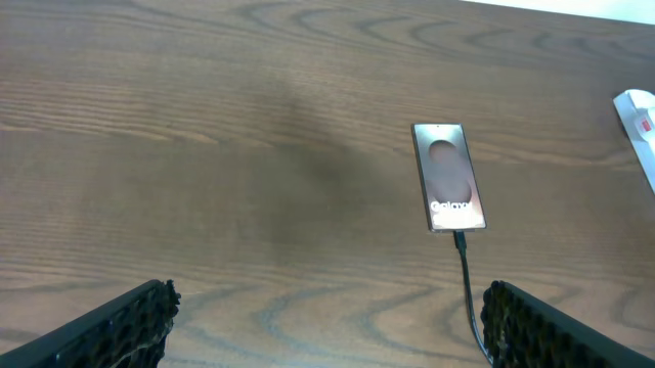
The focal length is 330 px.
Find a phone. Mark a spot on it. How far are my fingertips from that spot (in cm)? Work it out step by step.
Where the fingertips would meet: pixel (327, 301), depth ≈ 9.5 cm
Phone: pixel (451, 195), depth ≈ 45.6 cm
Forward = object depth − fingertip depth = 45.6 − 9.5 = 36.1 cm
Right of the fingertips ≈ 16.8 cm
Down from the fingertips ≈ -1.8 cm
Total distance = √(forward² + right² + down²) = √(36.1² + 16.8² + (-1.8)²) = 39.9 cm
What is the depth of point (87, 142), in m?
0.417
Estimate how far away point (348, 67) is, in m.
0.526
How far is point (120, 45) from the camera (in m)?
0.484
